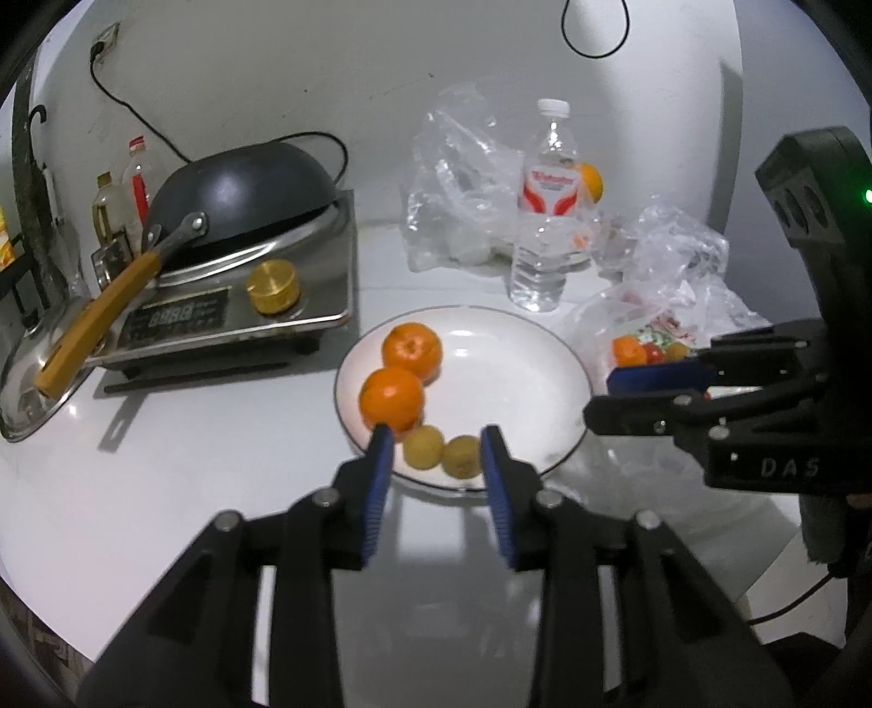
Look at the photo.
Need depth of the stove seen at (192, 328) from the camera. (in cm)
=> around 21.3 cm
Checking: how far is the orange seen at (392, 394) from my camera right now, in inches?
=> around 7.5 in
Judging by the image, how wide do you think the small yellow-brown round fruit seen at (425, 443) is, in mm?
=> around 24 mm
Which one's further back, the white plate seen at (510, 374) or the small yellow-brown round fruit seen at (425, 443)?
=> the white plate
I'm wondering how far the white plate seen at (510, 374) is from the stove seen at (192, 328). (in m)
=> around 0.259 m
